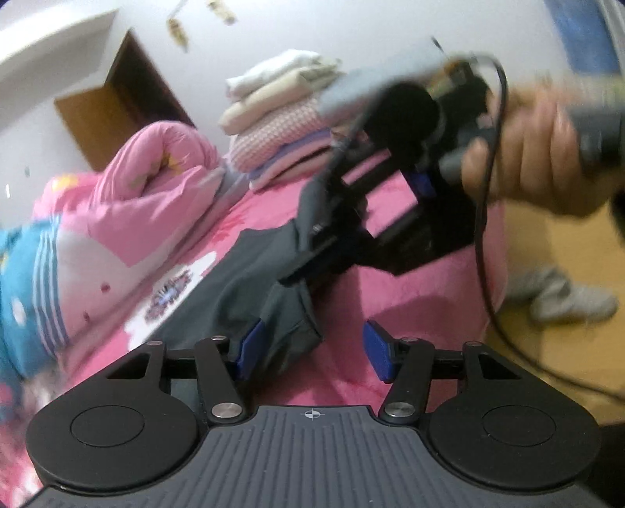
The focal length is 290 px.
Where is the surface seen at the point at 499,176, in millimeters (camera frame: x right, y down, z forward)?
(95, -41, 124)

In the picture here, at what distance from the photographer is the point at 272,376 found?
0.186 meters

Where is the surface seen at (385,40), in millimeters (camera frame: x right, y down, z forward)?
(342, -1034, 1077)

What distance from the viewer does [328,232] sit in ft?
0.540

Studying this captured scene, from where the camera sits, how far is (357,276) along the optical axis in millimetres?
242

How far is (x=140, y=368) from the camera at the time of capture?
0.077 metres

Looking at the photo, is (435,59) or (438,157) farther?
(435,59)

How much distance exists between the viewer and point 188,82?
170.4 cm

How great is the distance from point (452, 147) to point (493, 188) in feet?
0.124

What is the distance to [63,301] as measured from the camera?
1.396ft

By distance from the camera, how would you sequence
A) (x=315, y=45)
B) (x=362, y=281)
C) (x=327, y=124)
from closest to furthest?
(x=362, y=281), (x=327, y=124), (x=315, y=45)

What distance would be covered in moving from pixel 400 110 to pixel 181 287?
0.465 m

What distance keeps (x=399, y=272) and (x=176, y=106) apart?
7.945ft

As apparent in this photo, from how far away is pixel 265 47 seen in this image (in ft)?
4.349

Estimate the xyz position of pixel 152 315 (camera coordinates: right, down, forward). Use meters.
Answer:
(-0.289, 0.104, 0.464)

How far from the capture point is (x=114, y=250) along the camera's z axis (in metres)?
0.476

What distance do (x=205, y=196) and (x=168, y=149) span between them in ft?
0.530

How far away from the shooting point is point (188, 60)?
1.561 m

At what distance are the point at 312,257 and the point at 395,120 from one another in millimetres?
93

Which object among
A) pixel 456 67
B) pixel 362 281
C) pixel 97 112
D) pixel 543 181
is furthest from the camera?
pixel 97 112

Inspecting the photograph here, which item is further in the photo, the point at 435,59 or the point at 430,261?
the point at 435,59

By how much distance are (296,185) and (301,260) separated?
44.0 cm

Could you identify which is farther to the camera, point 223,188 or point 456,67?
point 223,188
